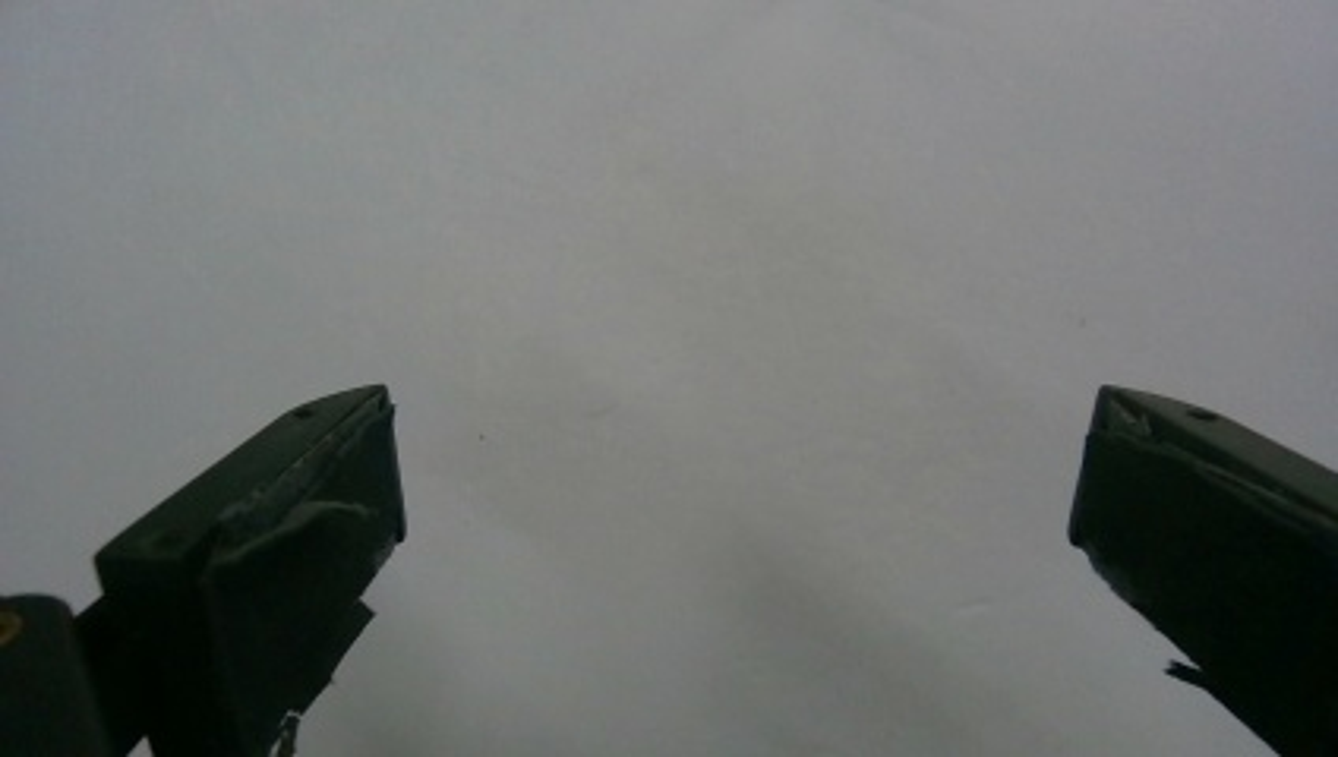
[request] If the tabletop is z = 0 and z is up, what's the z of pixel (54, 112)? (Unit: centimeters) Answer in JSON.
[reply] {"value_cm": 0.0}
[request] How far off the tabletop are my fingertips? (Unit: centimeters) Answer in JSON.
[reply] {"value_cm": 5.7}
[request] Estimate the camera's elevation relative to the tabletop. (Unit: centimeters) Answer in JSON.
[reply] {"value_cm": 16.1}
